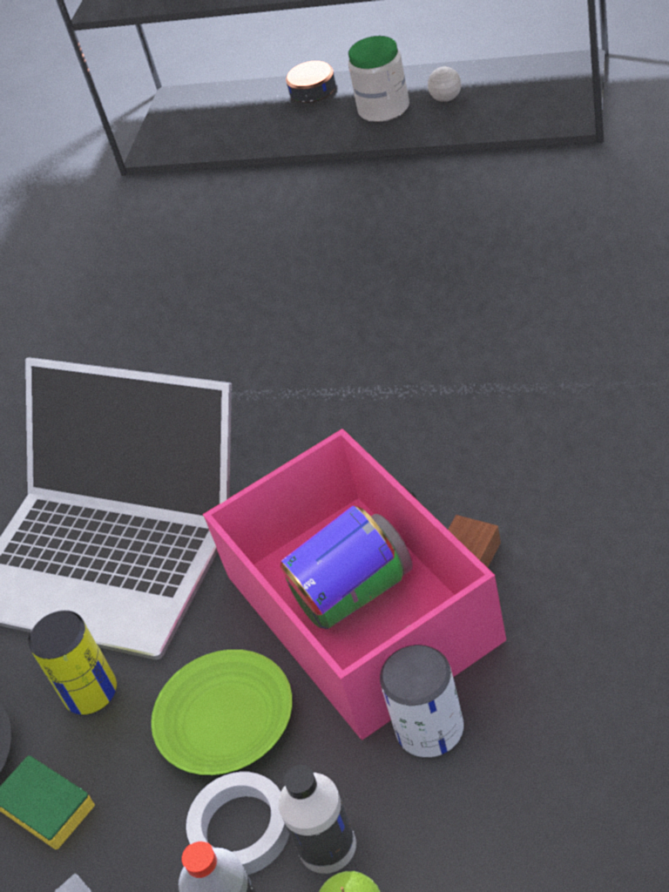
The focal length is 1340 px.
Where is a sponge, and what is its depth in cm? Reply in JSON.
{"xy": [43, 801], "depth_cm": 145.3}
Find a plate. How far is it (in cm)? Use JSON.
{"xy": [221, 712], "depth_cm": 151.5}
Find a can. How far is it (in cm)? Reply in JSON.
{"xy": [422, 700], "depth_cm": 135.1}
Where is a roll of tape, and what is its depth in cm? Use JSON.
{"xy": [229, 792], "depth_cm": 143.0}
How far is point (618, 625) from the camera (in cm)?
149.6
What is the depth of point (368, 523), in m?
1.452
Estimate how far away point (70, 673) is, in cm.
149.3
